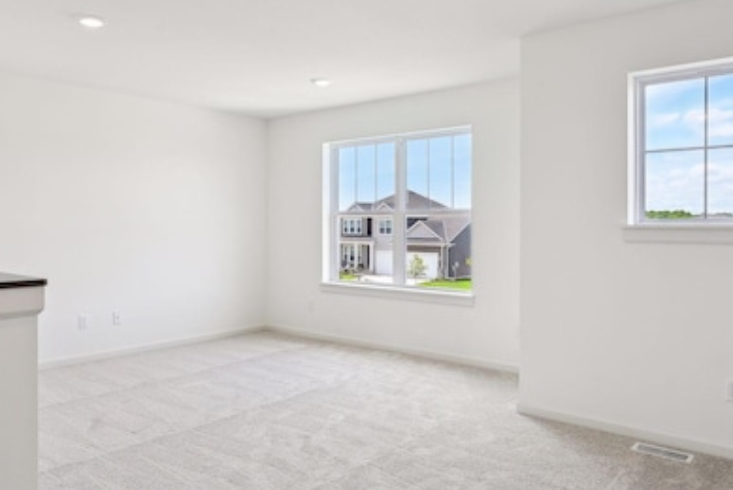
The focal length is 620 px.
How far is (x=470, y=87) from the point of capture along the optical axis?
5.31 meters

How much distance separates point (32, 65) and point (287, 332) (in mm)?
3576

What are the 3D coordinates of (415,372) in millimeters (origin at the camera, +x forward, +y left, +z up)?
(5077, -399, -1032)

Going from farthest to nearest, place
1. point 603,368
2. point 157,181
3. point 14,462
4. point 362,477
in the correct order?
1. point 157,181
2. point 603,368
3. point 362,477
4. point 14,462

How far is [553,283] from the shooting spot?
3855 mm

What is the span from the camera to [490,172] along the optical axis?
17.1 feet

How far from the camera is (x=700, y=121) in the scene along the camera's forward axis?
11.2ft

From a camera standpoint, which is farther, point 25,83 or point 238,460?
point 25,83

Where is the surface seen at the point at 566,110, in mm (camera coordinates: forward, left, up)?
(3758, -1220, 826)

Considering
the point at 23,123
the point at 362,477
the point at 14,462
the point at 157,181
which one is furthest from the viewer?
the point at 157,181

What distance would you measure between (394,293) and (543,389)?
2.19m

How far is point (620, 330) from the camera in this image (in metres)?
3.59

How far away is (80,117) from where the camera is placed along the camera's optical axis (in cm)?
535

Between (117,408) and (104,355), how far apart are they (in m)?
1.59

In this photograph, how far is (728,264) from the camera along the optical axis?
322cm

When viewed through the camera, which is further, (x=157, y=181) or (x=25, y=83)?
(x=157, y=181)

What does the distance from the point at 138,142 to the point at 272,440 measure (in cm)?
347

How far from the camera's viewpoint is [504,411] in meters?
4.03

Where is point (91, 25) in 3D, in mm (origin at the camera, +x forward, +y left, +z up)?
(3679, 1659, 1326)

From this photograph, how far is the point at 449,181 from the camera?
5.61 metres

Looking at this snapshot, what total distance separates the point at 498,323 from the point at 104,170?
3.73 metres

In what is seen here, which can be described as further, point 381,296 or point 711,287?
point 381,296

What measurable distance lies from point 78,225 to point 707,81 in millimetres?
4890
